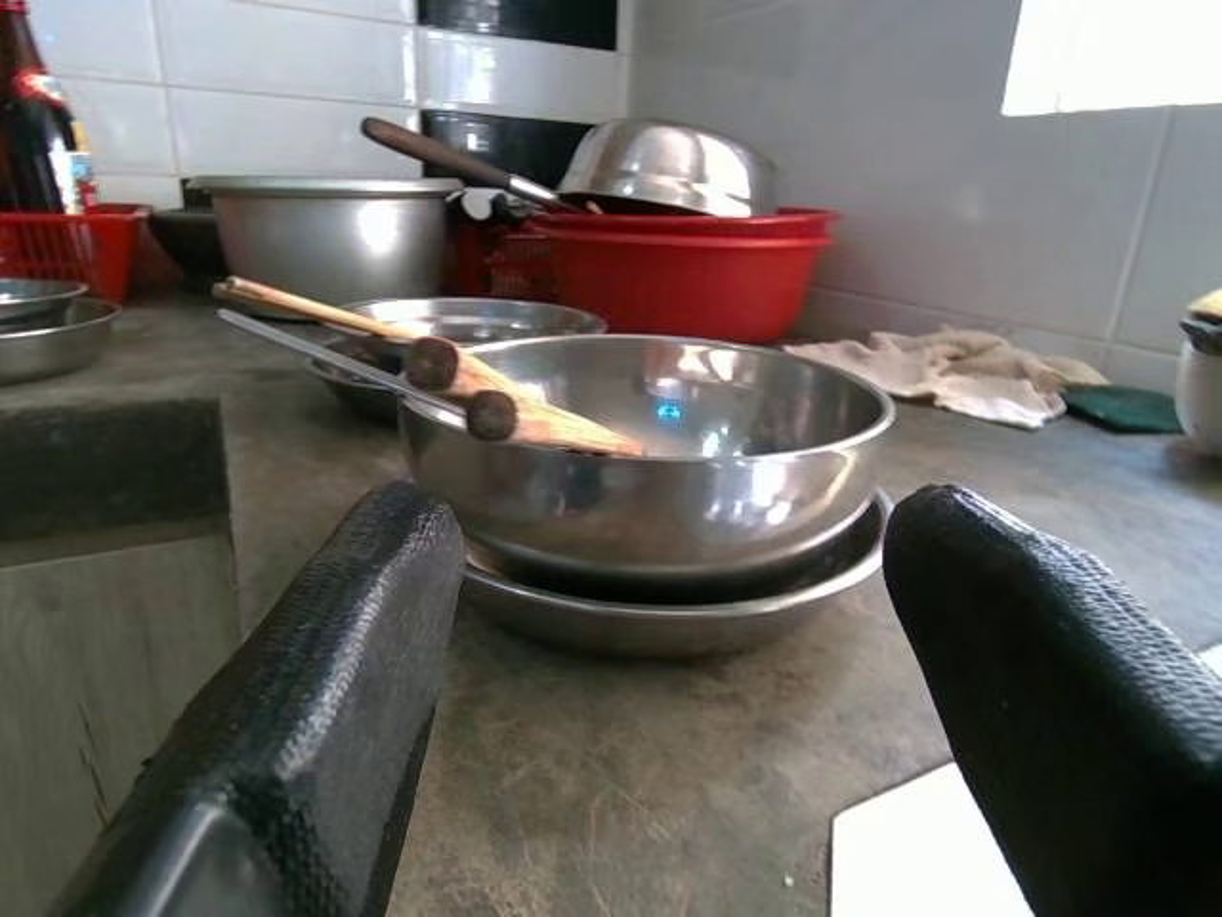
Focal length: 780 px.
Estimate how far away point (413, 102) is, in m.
0.982
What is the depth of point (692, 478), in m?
0.183
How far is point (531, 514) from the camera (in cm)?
19.1
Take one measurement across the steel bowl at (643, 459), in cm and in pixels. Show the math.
Physical size ≈ 12.9 cm
Edges: (407, 449), (872, 470)
Apparent size = sqrt((872 - 407)^2 + (470 - 449)^2) = 465 px
